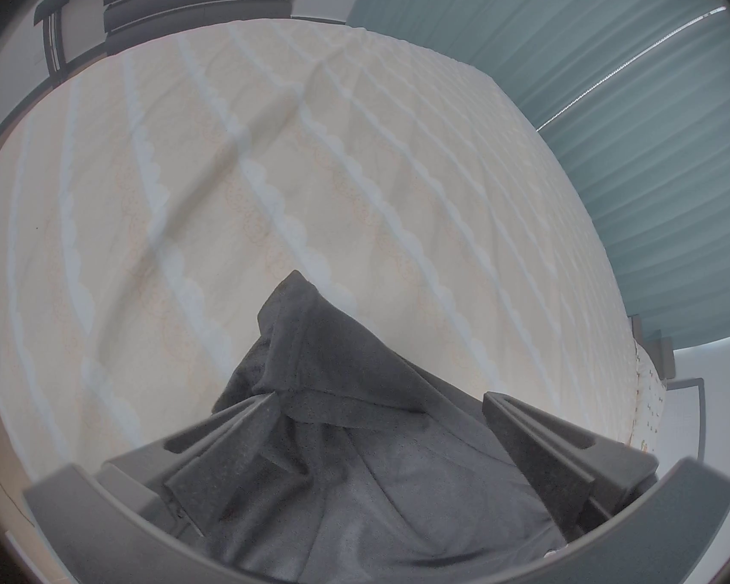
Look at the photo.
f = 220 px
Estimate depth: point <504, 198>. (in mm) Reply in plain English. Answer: Point <504, 198> is at a depth of 273 mm.
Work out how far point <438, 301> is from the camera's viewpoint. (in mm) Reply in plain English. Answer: In camera coordinates, point <438, 301> has a depth of 175 mm.
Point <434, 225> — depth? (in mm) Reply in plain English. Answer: In this image, the depth of point <434, 225> is roughly 195 mm.
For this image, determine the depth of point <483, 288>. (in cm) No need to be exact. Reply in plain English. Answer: Point <483, 288> appears at a camera distance of 20 cm.
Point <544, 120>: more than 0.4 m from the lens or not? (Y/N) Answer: Y.
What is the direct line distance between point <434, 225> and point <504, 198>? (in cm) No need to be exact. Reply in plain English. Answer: As the crow flies, point <434, 225> to point <504, 198> is 18 cm.
